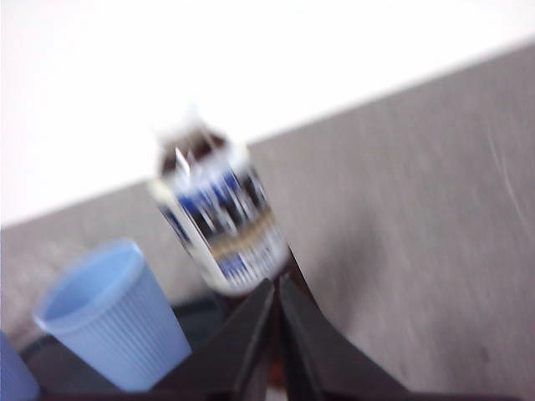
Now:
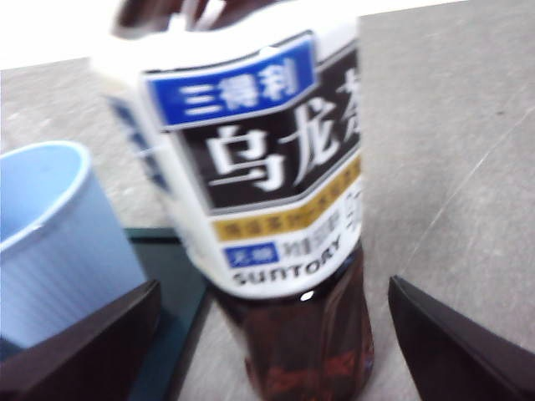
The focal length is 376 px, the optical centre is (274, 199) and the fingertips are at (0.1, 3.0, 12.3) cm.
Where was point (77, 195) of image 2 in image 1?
[142, 274]
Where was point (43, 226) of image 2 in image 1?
[130, 293]
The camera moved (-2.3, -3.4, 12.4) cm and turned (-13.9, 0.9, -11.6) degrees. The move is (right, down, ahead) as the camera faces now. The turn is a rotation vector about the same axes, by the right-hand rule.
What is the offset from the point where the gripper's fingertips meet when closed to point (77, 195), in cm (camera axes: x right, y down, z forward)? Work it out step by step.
In image 1: (142, 274)
Lens distortion: small
Corrected for the turn = (142, 274) rotated by (13.9, -0.9, 11.6) degrees = (134, 154)
Parallax in x = 134 - 77 = 57 px
Pixels from centre = 134 - 274 = -140 px
Depth = (focal length * move right - pixels from centre * move ahead) / parallax = (376 * (-2.3) - (-140) * 12.4) / 57 = (-864.8 - (-1736)) / 57 = 871.2 / 57 = 15.3 cm
Right of the camera = (x - centre x) * depth / focal length = (77 - 274) * 15.3 / 376 = -8.0 cm
Down from the camera = (y - centre y) * depth / focal length = (195 - 199) * 15.3 / 376 = -0.2 cm
Offset = (right, down, depth) - fingertips = (-8.0, -0.2, 15.3) - (0.1, 3.0, 12.3) = (-8.1, -3.2, 3.0) cm
Would the fingertips close on that exact spot? no
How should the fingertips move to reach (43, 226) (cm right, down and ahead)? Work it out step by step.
In image 1: (130, 293)
Lens distortion: small
Corrected for the turn = (130, 293) rotated by (13.9, -0.9, 11.6) degrees = (120, 170)
Parallax in x = 120 - 43 = 77 px
Pixels from centre = 120 - 274 = -154 px
Depth = (focal length * move right - pixels from centre * move ahead) / parallax = (376 * (-2.3) - (-154) * 12.4) / 77 = (-864.8 - (-1909.6)) / 77 = 1044.8 / 77 = 13.6 cm
Right of the camera = (x - centre x) * depth / focal length = (43 - 274) * 13.6 / 376 = -8.4 cm
Down from the camera = (y - centre y) * depth / focal length = (226 - 199) * 13.6 / 376 = 1.0 cm
Offset = (right, down, depth) - fingertips = (-8.4, 1.0, 13.6) - (0.1, 3.0, 12.3) = (-8.5, -2.0, 1.3) cm
Would the fingertips close on that exact spot? no
